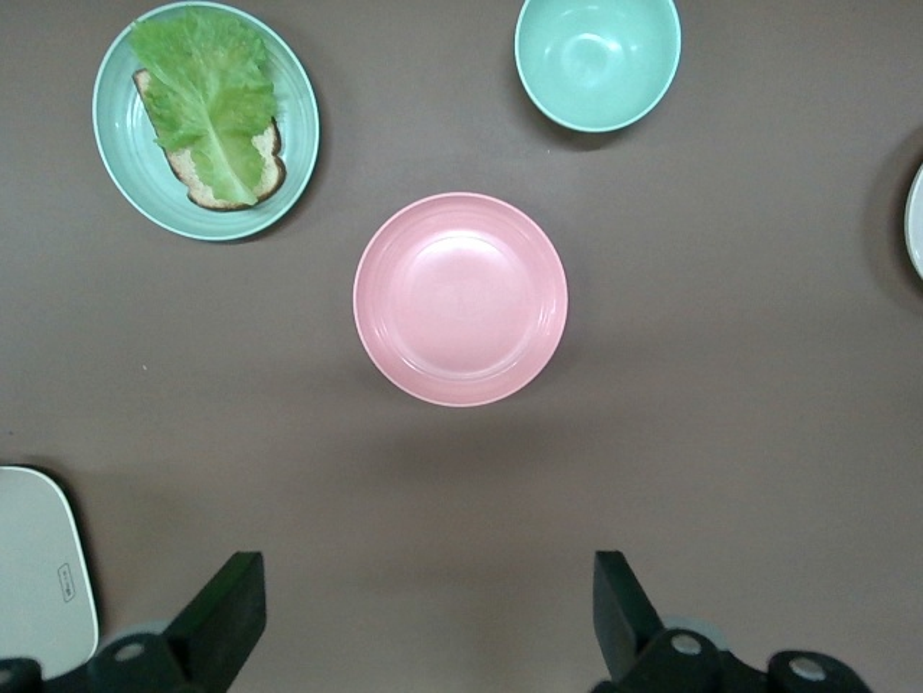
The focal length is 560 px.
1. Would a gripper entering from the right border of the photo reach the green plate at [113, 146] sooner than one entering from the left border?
No.
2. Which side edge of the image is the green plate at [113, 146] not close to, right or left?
Right.
